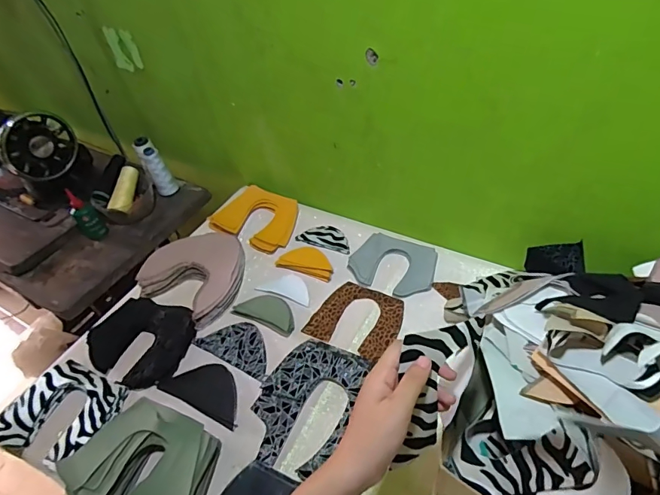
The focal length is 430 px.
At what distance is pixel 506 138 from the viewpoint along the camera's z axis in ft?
1.85

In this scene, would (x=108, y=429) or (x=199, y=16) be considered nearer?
(x=108, y=429)

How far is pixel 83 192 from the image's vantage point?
3.449 ft

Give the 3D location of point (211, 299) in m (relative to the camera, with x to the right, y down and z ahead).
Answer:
(-0.201, 0.090, 0.764)

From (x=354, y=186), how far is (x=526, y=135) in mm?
357

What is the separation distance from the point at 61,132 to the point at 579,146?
0.96 m

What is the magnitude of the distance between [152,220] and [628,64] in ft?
2.96

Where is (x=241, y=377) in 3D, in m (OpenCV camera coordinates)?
(-0.133, 0.197, 0.668)

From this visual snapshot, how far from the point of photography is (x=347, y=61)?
25.20 inches

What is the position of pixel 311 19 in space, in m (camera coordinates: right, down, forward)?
(-0.025, -0.331, 0.633)

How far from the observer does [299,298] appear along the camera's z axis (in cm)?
75.9

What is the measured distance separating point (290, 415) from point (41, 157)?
73.9 cm

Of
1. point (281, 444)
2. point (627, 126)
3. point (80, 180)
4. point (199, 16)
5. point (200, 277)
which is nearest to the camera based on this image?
point (627, 126)

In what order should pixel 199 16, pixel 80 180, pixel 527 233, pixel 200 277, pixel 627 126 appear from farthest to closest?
pixel 80 180 > pixel 200 277 > pixel 199 16 > pixel 527 233 > pixel 627 126

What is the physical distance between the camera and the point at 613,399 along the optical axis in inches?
15.53

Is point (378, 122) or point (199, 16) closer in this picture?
point (378, 122)

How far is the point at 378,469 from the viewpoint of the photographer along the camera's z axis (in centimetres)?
33.0

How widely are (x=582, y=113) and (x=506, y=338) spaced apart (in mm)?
282

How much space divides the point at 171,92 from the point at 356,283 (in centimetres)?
56.1

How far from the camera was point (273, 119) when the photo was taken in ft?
2.66

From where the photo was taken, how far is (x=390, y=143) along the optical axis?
69.4 cm

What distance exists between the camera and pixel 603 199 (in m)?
0.54

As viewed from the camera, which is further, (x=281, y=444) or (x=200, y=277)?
(x=200, y=277)
